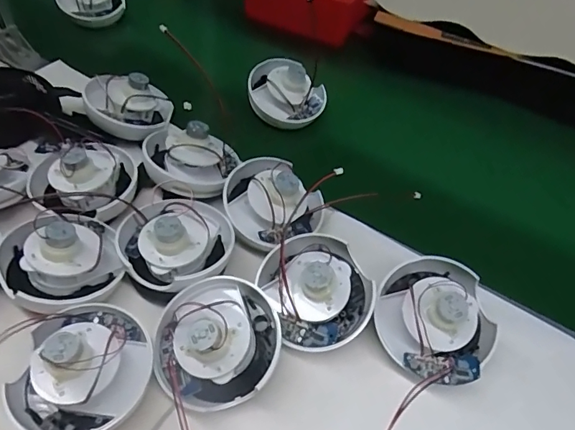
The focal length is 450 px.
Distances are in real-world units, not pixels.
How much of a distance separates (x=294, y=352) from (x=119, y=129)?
322 mm

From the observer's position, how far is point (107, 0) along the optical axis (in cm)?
69.4

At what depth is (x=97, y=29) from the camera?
717mm

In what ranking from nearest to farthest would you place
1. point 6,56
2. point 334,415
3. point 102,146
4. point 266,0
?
point 334,415, point 102,146, point 6,56, point 266,0

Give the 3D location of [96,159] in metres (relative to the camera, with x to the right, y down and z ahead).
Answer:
(-0.199, -0.058, 0.472)

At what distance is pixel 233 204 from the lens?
1.539 feet

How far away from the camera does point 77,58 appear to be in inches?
30.63

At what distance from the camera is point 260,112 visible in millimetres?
594

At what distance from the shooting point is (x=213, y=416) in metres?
0.365

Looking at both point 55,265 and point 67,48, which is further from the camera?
point 67,48

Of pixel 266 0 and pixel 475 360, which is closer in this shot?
pixel 475 360

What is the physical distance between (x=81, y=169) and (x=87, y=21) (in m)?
0.376

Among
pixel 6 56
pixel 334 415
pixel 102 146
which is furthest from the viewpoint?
pixel 6 56

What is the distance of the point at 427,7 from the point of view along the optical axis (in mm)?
877

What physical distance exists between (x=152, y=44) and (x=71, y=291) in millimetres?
506

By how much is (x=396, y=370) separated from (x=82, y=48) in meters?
0.703

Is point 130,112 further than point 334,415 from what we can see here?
Yes

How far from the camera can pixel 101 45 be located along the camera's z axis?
29.53 inches

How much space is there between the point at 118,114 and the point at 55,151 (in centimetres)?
8.4

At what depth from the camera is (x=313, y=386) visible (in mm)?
381

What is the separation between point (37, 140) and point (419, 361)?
19.30 inches

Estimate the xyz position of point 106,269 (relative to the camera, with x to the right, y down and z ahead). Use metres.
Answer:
(-0.168, 0.051, 0.419)

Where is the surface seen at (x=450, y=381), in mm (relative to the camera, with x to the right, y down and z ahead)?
(137, 139, 378)
